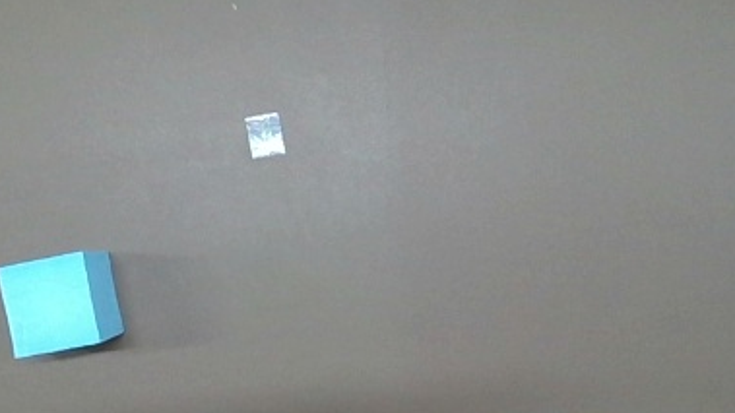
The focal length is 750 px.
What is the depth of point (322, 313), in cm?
55.2
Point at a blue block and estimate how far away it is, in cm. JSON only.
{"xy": [63, 309], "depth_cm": 50.0}
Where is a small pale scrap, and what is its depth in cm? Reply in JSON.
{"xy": [264, 134], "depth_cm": 54.4}
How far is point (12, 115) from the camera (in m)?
0.547
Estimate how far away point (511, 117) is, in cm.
53.8
